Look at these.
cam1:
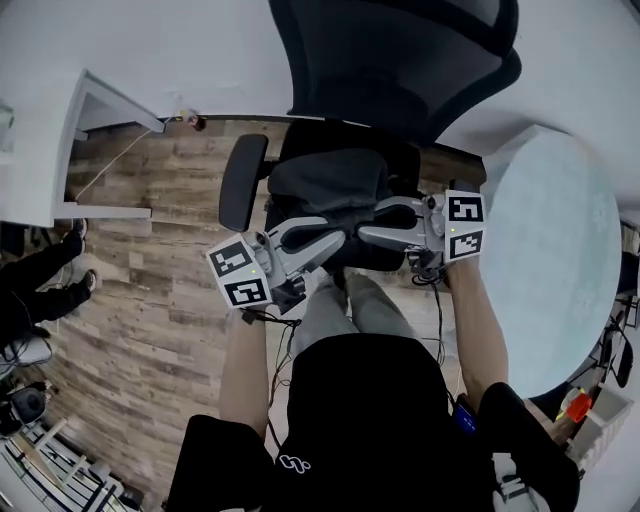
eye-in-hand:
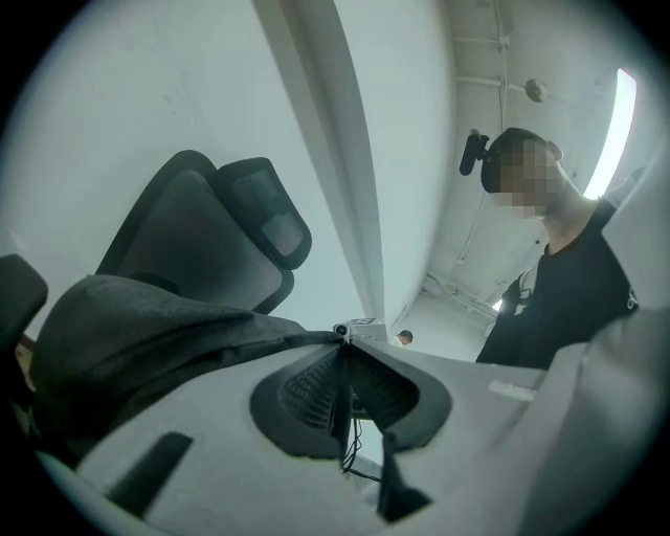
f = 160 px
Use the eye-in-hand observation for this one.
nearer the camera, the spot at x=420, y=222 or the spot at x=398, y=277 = The spot at x=420, y=222
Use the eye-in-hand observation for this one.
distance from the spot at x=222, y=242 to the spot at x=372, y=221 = 0.69 metres
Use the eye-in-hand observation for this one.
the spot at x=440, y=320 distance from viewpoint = 3.42 metres
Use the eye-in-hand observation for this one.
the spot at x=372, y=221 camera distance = 0.81 metres
